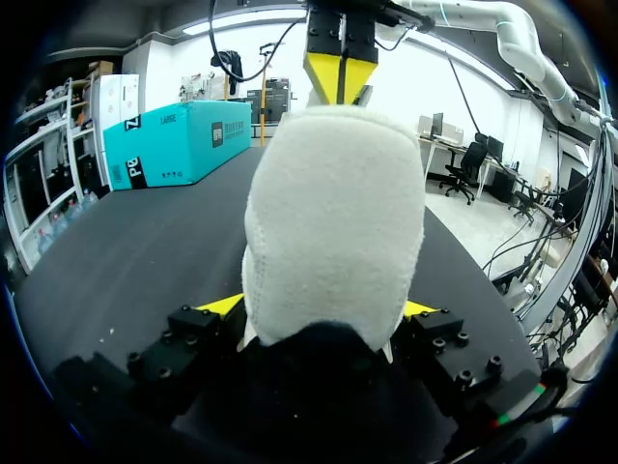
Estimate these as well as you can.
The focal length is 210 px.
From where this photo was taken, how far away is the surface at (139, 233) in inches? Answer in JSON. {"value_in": 7.4}
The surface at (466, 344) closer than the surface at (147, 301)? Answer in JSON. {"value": true}
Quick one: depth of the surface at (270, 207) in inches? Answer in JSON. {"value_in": 2.1}
